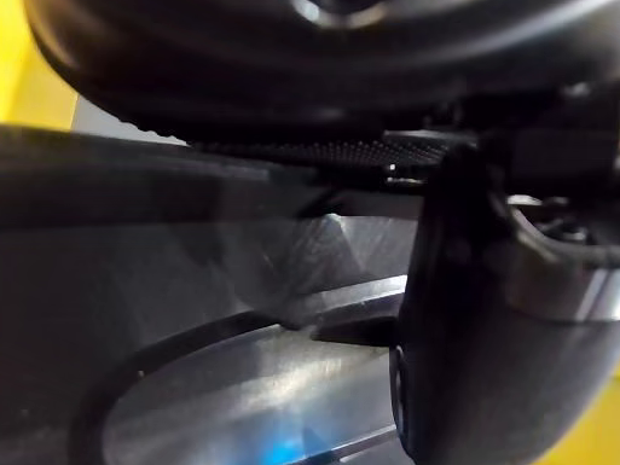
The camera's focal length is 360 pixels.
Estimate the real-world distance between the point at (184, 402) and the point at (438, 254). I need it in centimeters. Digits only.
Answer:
6.7
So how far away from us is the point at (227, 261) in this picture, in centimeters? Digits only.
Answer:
7.9
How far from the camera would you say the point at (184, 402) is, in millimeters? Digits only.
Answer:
84
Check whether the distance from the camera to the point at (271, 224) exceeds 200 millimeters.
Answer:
No
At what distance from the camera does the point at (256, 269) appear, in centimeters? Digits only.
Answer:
8.3
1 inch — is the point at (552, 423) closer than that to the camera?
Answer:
No
